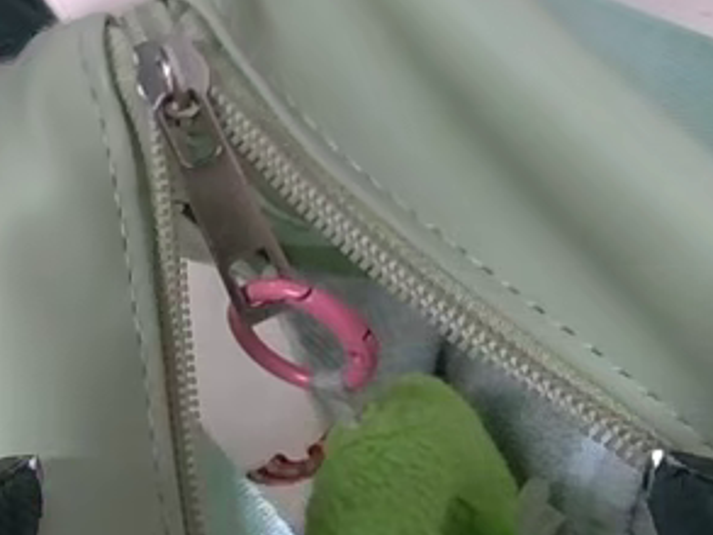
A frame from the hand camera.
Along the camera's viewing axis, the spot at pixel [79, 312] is 4 in out.
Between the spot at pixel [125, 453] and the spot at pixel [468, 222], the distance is 2 in.
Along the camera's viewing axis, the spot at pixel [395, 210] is 4 in out.
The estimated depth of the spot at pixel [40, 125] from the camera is 4 in.
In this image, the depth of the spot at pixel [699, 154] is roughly 4 in.
